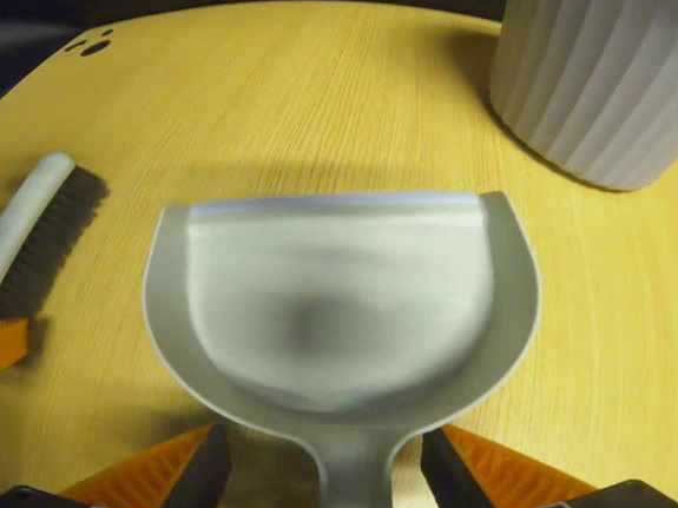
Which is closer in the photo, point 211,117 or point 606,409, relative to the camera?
point 606,409

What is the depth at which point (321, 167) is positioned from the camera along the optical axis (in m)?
0.251

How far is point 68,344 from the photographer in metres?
0.186

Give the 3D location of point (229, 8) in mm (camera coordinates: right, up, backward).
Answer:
(-152, 407, -418)

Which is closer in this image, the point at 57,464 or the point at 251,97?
the point at 57,464

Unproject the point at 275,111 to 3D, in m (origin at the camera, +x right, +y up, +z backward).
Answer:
(-0.051, 0.133, -0.284)

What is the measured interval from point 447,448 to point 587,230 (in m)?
0.212

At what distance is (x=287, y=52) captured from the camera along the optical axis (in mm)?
336

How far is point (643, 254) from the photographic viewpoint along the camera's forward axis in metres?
0.220

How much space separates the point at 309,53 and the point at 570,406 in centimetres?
40.2

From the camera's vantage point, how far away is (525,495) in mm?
71

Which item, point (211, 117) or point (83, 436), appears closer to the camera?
point (83, 436)

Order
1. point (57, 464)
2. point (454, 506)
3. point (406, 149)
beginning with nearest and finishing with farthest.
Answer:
point (454, 506)
point (57, 464)
point (406, 149)

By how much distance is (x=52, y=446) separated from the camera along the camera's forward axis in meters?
0.152

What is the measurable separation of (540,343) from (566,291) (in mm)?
45

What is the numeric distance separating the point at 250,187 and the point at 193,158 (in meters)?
0.060

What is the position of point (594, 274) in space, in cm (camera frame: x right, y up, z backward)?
(17.4, -1.3, -21.2)

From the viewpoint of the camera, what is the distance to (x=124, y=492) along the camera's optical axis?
0.070 m

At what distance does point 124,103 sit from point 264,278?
281mm

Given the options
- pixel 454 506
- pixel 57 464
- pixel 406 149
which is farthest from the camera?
pixel 406 149

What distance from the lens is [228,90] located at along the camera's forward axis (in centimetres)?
30.3

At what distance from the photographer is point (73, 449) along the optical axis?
15.3 cm

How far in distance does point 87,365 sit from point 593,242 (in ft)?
1.141
